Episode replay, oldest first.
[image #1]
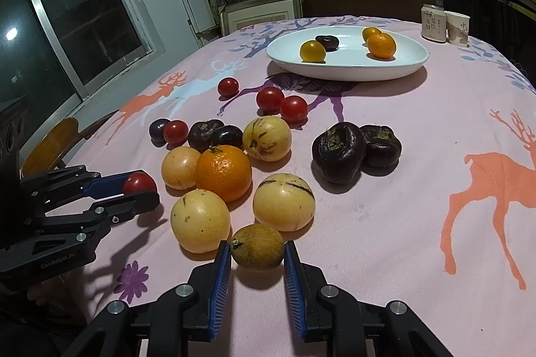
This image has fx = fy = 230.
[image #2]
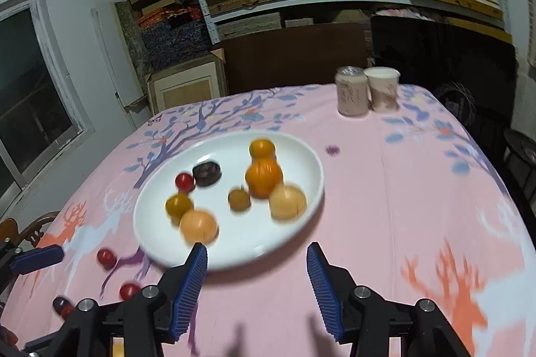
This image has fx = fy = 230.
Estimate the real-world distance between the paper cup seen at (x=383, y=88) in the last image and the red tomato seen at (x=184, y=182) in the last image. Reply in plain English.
They're about 39.4 cm apart.
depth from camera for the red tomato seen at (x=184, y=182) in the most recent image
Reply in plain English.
Somewhere near 32.2 cm.
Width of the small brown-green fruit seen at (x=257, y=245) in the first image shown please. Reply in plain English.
Around 2.7 cm across.
